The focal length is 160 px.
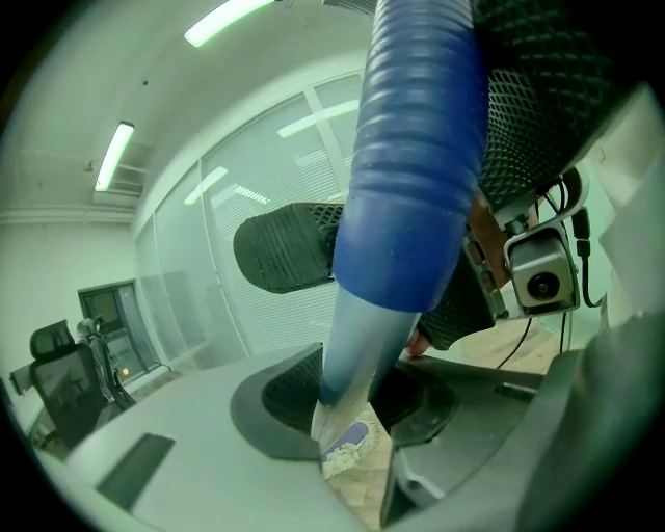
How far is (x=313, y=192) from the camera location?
962 mm

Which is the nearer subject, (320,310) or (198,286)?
(320,310)

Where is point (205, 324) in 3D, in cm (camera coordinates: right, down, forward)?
(-139.1, 62.8, 131.1)

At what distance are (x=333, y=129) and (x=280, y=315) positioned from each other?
1.396 metres

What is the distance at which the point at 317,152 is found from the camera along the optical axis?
3.033 ft

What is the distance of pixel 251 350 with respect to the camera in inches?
47.77

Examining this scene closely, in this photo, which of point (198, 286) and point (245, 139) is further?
point (198, 286)

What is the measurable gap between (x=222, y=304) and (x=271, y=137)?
1.473 metres

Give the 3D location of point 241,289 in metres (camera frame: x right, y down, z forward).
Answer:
(-0.772, 0.195, 1.149)

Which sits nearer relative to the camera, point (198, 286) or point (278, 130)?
point (278, 130)

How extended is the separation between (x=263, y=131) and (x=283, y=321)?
1.540m

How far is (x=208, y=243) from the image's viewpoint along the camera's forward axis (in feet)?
3.849

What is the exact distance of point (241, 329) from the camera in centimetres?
120.4

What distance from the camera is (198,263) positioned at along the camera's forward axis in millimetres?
1228

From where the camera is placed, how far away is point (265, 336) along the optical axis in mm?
1159

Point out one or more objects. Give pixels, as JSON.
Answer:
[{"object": "blue handle", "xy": [417, 156]}]

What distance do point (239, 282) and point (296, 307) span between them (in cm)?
53.4

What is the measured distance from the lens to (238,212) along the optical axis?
1.087 m
